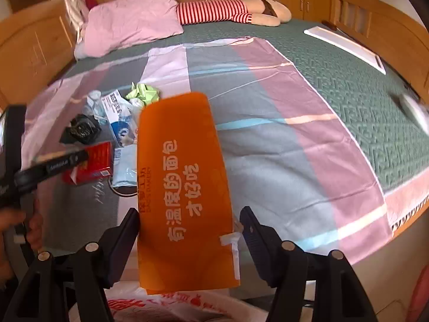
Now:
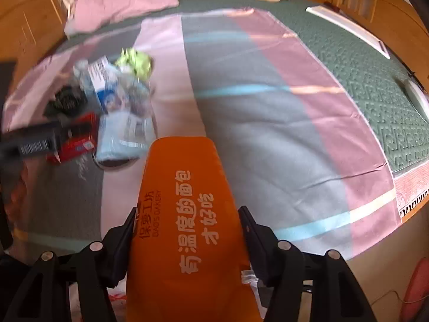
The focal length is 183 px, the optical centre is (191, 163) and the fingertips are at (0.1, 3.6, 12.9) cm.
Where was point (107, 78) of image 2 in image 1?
[120, 111]
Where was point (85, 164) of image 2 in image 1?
[101, 189]
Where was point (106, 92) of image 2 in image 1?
[119, 125]
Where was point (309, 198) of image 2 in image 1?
[299, 220]
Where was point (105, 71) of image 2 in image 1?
[118, 105]
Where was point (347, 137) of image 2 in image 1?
[337, 162]
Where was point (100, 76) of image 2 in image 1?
[114, 108]
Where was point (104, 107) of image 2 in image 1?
[118, 138]
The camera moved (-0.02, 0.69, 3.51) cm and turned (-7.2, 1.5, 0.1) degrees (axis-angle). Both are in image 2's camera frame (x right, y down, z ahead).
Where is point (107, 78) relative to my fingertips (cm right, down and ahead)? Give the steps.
Match in image 1: (120, 111)
Lens distortion: too large to triangulate
Estimated depth ≈ 24.5 cm
Right of the camera ≈ -13.4 cm
Down from the camera ≈ -13.5 cm
Offset = (right, down, depth) - fingertips = (-13.4, -13.5, 24.5) - (0.1, 3.6, 12.9) = (-13.5, -17.1, 11.6) cm
Between the fingers? no
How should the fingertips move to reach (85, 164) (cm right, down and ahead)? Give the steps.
Match in image 1: (101, 189)
Lens distortion: too large to triangulate
Estimated depth ≈ 21.9 cm
Right of the camera ≈ -14.5 cm
Down from the camera ≈ 0.1 cm
Offset = (right, down, depth) - fingertips = (-14.5, 0.1, 21.9) - (0.1, 3.6, 12.9) = (-14.6, -3.5, 9.0) cm
Between the fingers? no
